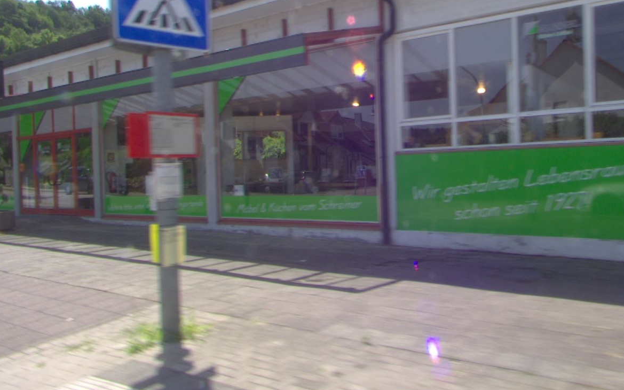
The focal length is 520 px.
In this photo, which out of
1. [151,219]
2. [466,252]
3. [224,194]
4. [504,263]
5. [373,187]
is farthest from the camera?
[151,219]

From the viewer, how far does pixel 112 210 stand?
567 inches

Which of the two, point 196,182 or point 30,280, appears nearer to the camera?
point 30,280

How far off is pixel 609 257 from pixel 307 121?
10.7 metres

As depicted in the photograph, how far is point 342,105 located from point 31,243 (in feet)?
22.4

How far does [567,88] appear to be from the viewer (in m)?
9.22

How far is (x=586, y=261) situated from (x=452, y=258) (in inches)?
73.0

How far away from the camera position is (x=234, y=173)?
1196cm

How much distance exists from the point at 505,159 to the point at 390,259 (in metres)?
2.22

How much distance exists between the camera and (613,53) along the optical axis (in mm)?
10878

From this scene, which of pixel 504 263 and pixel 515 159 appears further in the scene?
pixel 515 159

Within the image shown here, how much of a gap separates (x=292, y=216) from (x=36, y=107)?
6.09m

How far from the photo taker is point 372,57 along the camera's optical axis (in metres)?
8.97

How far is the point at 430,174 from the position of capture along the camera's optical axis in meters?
8.28

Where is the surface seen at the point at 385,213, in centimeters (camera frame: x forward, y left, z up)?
(867, -123, -30)

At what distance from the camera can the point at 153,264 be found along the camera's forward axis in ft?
26.0

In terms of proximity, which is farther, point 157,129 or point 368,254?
point 157,129

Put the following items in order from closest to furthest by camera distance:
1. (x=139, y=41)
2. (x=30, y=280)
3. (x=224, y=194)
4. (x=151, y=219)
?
(x=139, y=41)
(x=30, y=280)
(x=224, y=194)
(x=151, y=219)

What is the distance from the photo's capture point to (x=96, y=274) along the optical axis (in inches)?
287

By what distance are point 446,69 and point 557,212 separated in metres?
2.79

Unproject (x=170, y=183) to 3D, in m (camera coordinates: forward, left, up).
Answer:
(14.00, 3.52, 0.30)

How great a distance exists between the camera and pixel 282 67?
745 centimetres

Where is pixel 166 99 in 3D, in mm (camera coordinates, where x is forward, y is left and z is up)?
(12773, 3331, 2163)
